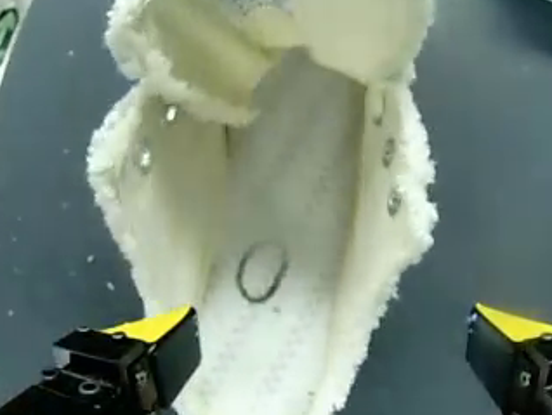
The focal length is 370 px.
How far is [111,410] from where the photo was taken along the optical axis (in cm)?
6.5

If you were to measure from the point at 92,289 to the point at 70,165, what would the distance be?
2.78 inches

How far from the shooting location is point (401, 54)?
0.100 meters

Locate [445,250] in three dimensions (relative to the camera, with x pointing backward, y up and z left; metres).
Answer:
(-0.195, -0.026, -0.096)

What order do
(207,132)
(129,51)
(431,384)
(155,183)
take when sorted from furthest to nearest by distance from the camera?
(431,384) → (207,132) → (155,183) → (129,51)

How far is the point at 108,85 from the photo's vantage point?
0.201 metres

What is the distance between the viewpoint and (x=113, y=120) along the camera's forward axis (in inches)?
3.68

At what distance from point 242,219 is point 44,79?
0.168 m

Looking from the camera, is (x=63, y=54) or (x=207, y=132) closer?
(x=207, y=132)

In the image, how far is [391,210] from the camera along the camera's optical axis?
107 mm

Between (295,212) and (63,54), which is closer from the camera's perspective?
(295,212)

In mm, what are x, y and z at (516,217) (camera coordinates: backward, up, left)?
(-201, -9, -154)

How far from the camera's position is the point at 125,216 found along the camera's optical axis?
10.0 cm

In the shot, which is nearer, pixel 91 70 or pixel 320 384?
pixel 320 384

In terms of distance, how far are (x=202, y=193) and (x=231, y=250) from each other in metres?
0.036

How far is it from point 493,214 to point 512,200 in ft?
0.066

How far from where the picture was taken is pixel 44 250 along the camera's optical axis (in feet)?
0.595

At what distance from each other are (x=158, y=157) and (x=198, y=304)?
0.078 m

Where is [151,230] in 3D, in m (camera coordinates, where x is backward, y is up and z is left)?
(-0.115, -0.008, 0.040)

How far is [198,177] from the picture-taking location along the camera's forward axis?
149 millimetres

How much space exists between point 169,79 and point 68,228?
0.439 feet

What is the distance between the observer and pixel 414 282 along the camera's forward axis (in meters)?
0.191

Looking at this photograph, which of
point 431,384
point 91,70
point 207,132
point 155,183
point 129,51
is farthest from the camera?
point 91,70
